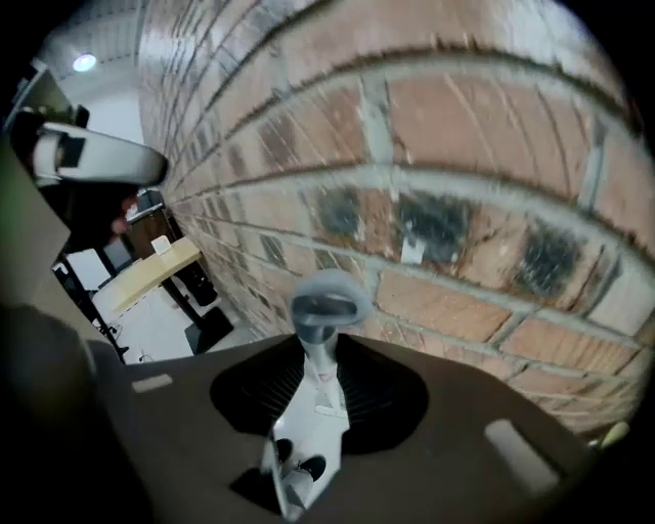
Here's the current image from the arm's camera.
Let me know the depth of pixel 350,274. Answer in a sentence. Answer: I'd estimate 144 millimetres.
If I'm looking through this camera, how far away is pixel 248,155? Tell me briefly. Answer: Roughly 136 millimetres.
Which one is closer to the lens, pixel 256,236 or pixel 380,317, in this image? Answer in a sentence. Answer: Pixel 380,317 is closest.
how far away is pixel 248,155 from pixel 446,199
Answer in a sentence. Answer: I get 182 millimetres.
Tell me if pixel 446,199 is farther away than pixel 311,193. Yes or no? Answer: no
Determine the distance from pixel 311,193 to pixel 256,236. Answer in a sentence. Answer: It comes to 136 millimetres.
